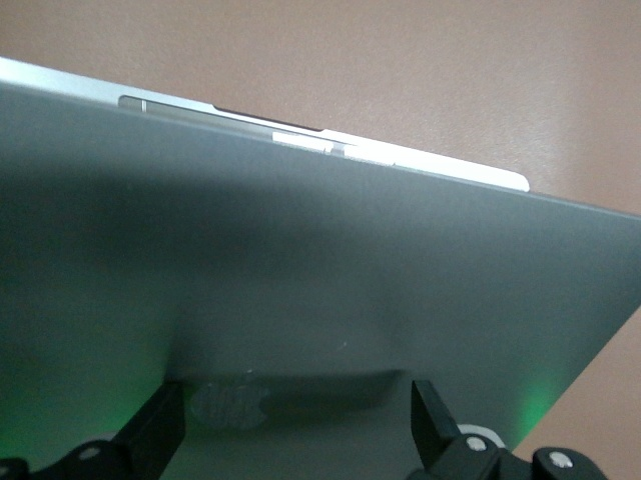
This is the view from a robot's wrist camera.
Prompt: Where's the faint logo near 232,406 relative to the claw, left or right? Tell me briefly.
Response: The faint logo near 232,406? left.

